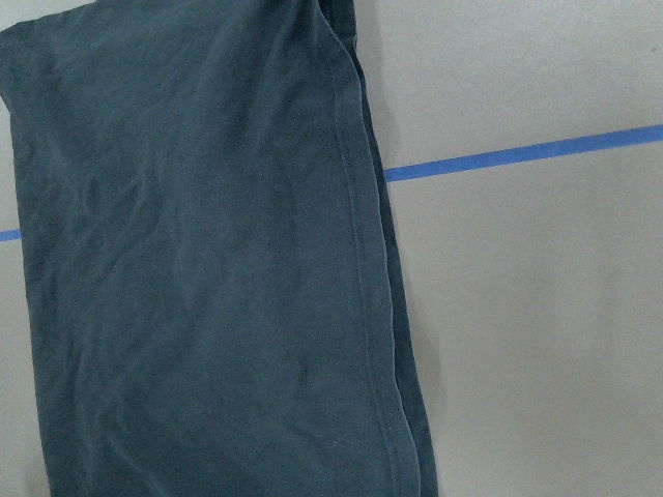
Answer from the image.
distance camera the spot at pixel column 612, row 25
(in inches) ~12.1 in.
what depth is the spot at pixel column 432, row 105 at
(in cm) ~34.0 cm.
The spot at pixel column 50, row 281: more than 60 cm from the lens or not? No.
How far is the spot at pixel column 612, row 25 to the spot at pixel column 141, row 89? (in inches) ~14.2 in.
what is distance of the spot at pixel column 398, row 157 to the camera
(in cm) ~34.9 cm.
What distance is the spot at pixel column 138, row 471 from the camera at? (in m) ~0.409 m.
